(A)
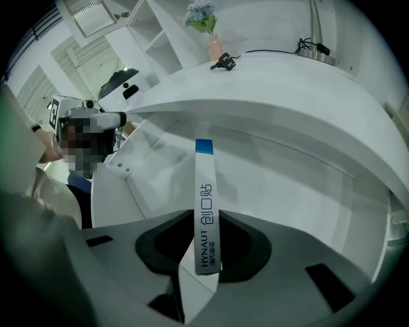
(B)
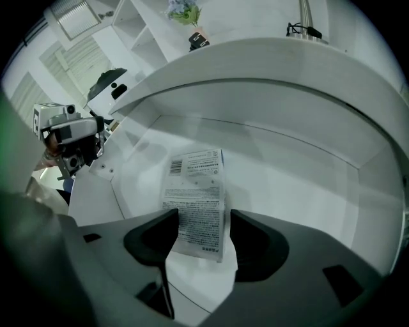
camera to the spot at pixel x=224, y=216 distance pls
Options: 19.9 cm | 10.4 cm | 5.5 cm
10.4 cm
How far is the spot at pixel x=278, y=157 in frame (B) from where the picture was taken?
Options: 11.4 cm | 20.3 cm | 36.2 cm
11.4 cm
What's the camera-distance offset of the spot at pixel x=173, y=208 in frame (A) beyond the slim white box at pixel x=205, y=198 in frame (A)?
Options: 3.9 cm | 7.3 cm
7.3 cm
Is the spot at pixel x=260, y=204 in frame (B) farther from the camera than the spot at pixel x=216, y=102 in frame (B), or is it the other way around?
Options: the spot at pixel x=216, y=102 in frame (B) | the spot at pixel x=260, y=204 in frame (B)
the spot at pixel x=216, y=102 in frame (B)
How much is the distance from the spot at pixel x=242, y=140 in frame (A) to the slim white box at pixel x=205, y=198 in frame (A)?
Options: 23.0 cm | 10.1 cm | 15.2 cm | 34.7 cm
15.2 cm
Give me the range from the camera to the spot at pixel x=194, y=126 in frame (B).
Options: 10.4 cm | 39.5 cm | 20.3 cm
20.3 cm
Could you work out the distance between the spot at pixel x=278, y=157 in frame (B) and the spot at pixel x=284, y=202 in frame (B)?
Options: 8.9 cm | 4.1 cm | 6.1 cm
6.1 cm
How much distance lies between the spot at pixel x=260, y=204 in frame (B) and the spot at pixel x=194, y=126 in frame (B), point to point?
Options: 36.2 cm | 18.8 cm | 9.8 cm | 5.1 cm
18.8 cm
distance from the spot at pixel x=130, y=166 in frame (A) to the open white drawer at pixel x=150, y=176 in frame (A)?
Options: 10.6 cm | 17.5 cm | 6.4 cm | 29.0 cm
10.6 cm
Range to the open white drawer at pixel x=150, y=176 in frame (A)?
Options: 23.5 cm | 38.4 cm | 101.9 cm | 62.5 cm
23.5 cm
